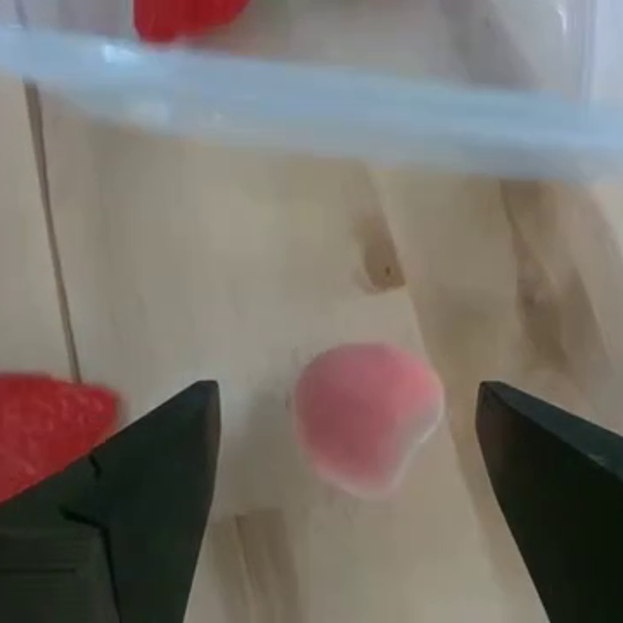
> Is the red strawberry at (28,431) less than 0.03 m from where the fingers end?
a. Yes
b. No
b
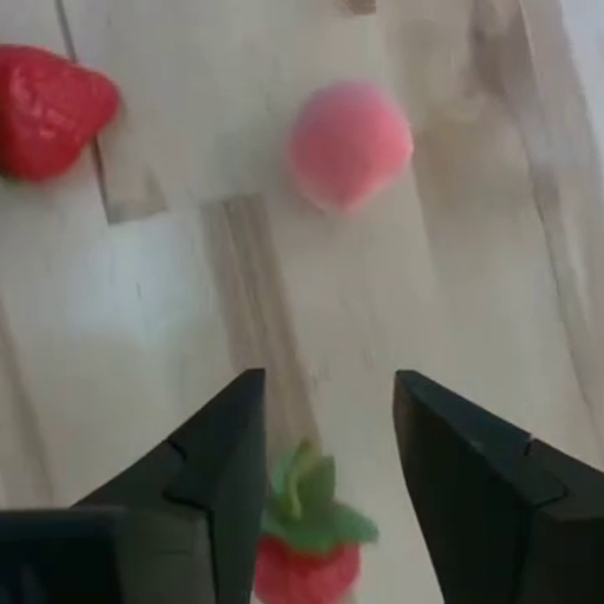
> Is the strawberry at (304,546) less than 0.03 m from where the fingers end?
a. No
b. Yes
a
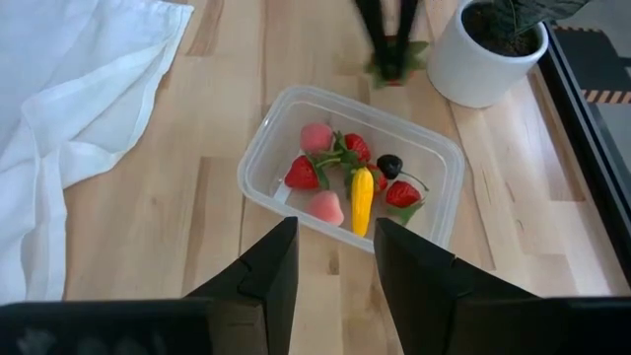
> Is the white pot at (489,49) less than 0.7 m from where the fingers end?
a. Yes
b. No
a
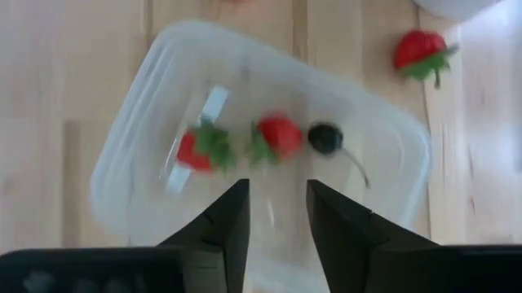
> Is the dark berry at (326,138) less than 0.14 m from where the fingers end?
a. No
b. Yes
b
